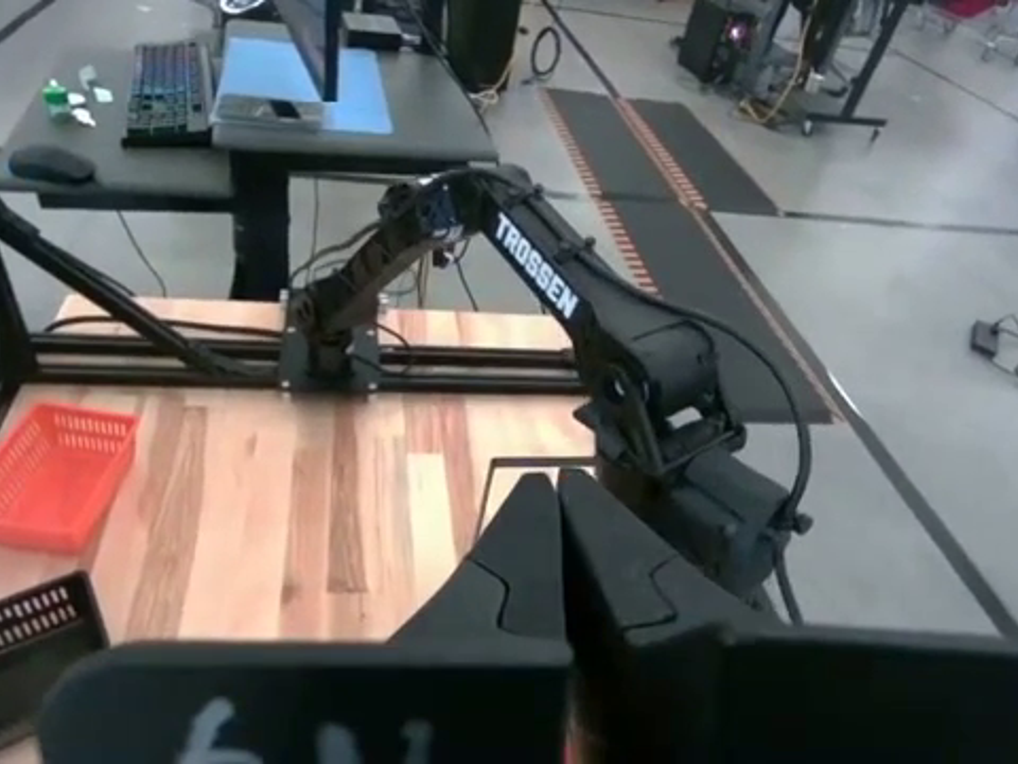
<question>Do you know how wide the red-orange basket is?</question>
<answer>12.7 cm.</answer>
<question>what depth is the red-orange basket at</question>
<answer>69.3 cm.</answer>
